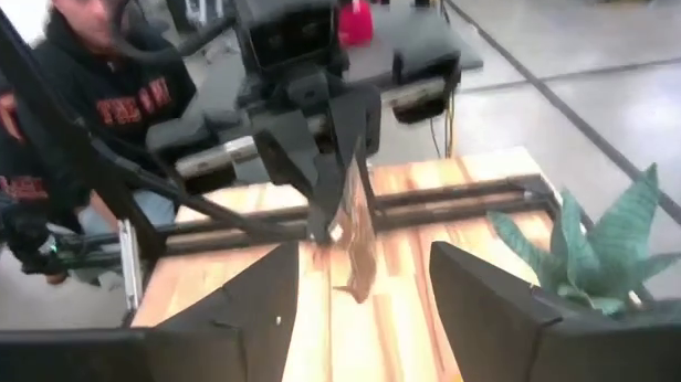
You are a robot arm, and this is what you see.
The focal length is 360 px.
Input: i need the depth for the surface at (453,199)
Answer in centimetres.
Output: 67.7
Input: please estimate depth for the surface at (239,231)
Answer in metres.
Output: 0.692
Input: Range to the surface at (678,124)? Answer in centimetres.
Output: 208.5
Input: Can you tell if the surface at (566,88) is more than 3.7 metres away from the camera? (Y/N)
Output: N.
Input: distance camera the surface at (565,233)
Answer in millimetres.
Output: 349
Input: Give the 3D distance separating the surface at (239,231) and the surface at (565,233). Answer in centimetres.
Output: 54.0
